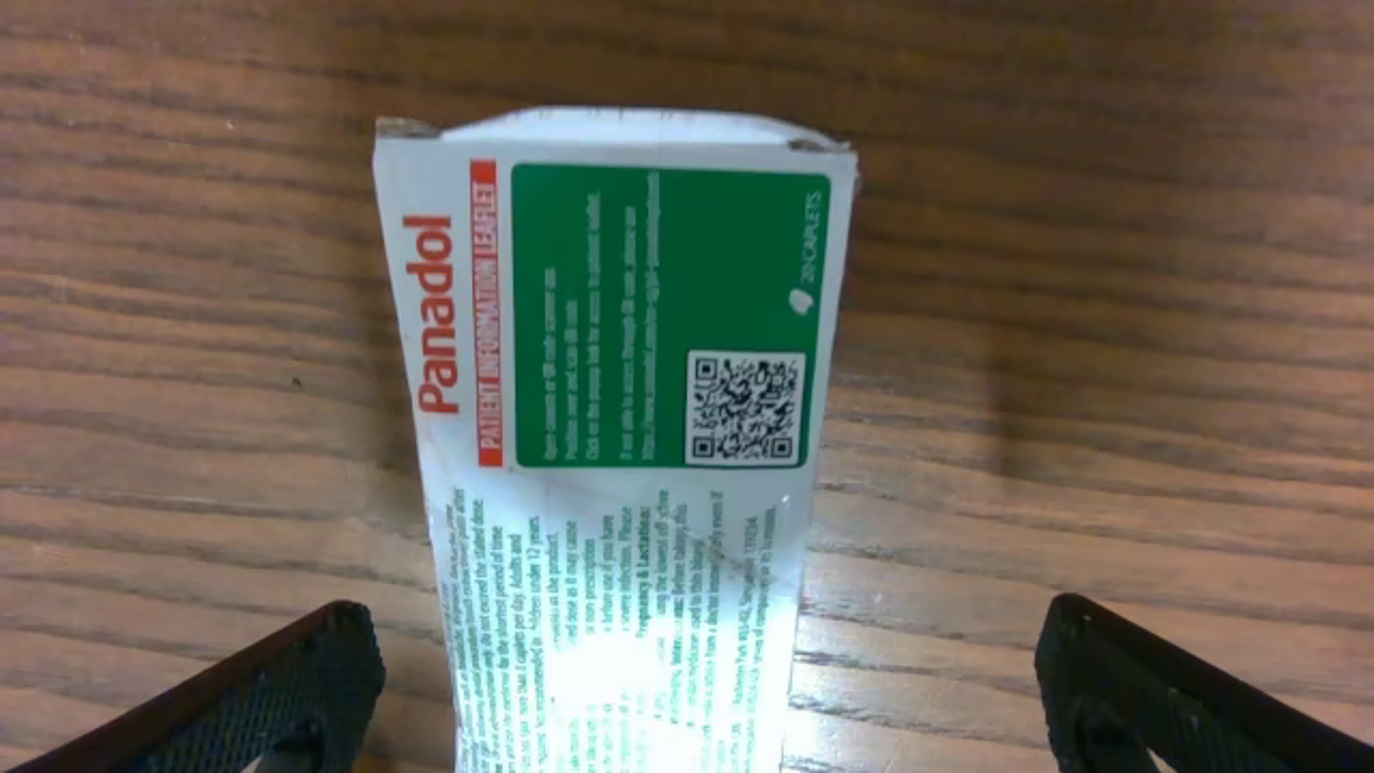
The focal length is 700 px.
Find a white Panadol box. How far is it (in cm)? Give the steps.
Pixel: (617, 237)
Endpoints: (419, 440), (819, 440)
Apparent span = 819 - 419 = 400 px
Physical span ≈ 4.6 cm
Depth = focal length × physical span / apparent span = 700 × 4.6 / 400 = 8.0 cm
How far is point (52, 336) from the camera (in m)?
0.11
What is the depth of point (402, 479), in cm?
11.6
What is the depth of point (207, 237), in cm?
10.5
